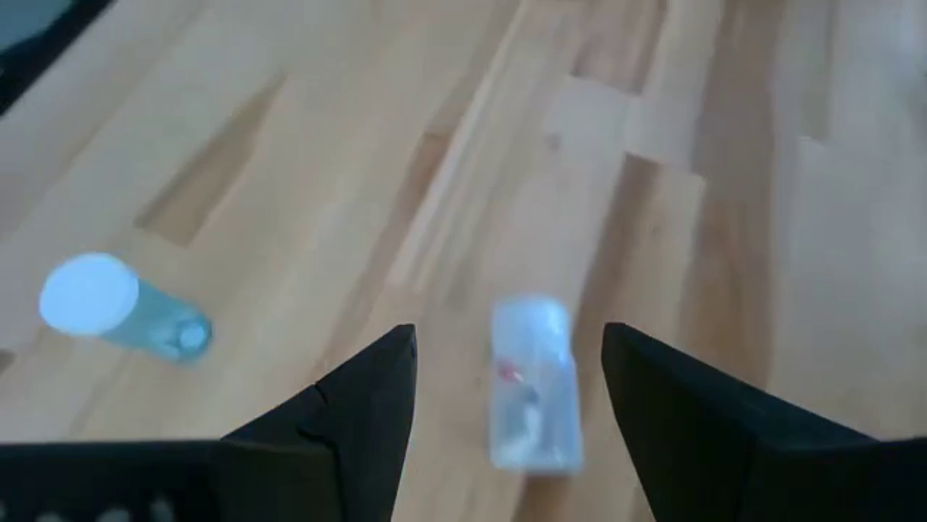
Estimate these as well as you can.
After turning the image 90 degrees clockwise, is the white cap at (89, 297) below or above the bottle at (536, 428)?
above

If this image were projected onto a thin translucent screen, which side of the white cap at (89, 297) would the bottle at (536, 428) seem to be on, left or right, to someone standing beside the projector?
right

